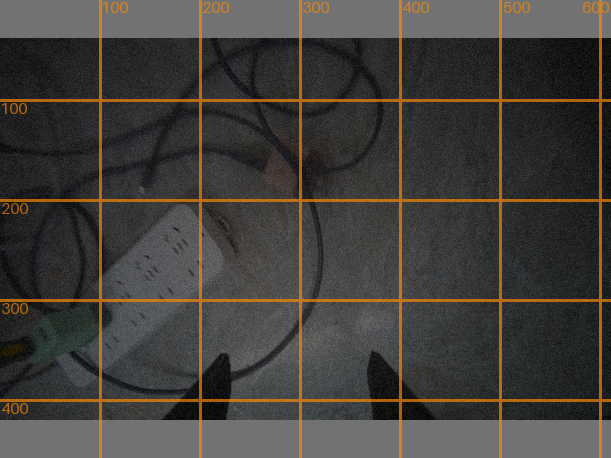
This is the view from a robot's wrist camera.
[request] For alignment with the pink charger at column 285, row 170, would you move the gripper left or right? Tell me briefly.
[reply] From what I can see, left.
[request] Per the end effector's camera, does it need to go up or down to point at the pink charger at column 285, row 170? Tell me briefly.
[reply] Should be up.
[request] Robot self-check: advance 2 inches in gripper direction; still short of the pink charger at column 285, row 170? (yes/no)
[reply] yes
